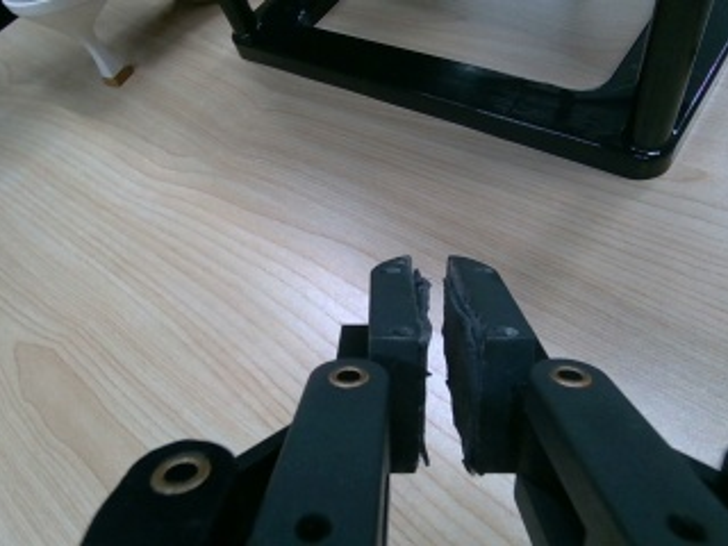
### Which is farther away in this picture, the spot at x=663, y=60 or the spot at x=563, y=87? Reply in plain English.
It would be the spot at x=563, y=87.

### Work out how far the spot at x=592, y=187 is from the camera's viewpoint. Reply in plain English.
Estimated at 0.202 m.

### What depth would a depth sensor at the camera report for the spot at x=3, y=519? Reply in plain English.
Roughly 0.203 m from the viewpoint.

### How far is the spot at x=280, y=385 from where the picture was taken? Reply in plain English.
The depth is 0.198 m.

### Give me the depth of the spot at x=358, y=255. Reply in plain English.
It's 0.219 m away.

